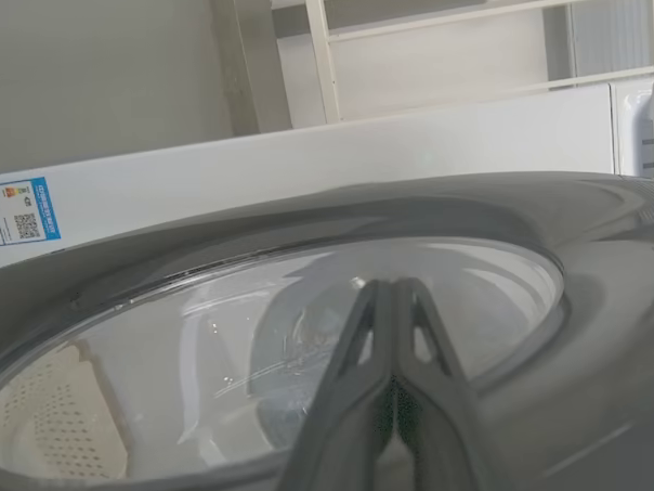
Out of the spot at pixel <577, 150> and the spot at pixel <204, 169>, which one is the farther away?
The spot at pixel <204, 169>
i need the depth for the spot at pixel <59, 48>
72.9 centimetres
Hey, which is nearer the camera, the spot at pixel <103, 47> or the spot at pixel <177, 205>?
The spot at pixel <177, 205>
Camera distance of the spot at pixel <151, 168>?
54.4 centimetres
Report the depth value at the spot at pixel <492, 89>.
115.6 centimetres
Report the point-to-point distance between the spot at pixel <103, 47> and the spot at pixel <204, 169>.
39.9 centimetres
